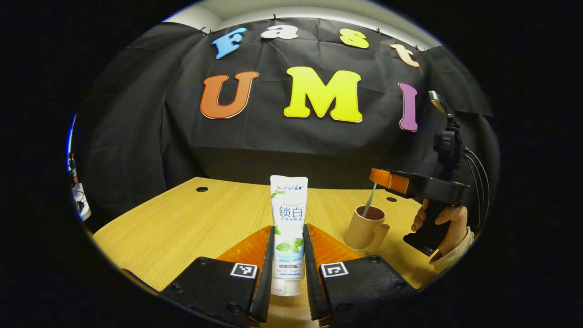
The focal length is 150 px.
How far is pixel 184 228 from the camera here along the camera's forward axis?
0.868 ft

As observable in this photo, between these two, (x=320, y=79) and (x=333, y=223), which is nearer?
(x=333, y=223)

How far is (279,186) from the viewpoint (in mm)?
139

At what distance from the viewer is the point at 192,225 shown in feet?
0.933

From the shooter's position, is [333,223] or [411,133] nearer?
[333,223]

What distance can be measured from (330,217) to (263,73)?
74.6 centimetres

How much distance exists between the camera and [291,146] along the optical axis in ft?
2.027

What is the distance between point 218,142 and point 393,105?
88.1cm

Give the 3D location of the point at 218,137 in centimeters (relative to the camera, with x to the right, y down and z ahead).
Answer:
(-32.8, -15.8, 60.6)

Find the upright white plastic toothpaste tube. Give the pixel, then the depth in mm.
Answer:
(288, 228), 124 mm

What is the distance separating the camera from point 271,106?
1.933 feet

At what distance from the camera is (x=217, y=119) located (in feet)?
1.937

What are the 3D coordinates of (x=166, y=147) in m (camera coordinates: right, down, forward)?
(-0.654, -0.121, 0.564)

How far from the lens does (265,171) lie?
65.4 cm

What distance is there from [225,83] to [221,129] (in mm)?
282

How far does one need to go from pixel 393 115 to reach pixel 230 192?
839 millimetres

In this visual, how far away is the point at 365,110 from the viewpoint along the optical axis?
569 millimetres

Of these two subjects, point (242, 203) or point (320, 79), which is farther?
point (320, 79)
